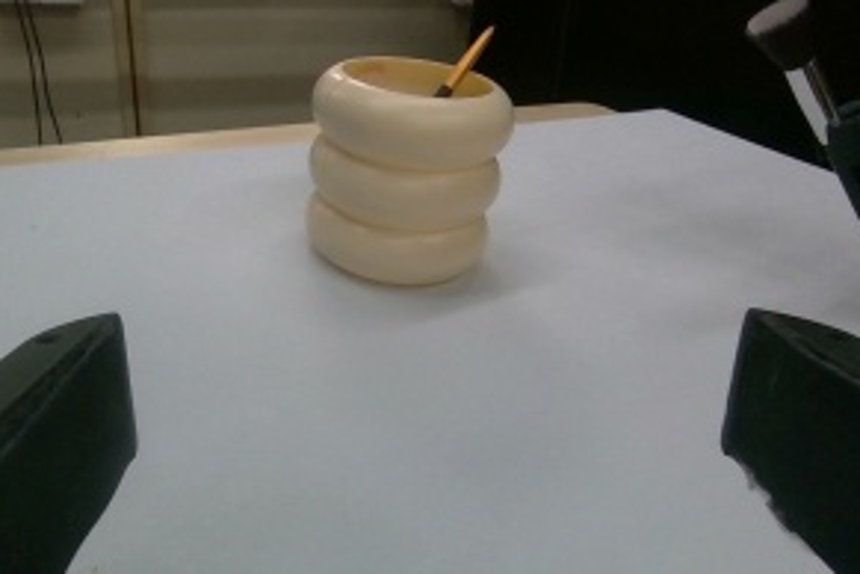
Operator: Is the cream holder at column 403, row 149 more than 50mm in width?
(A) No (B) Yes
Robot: (B)
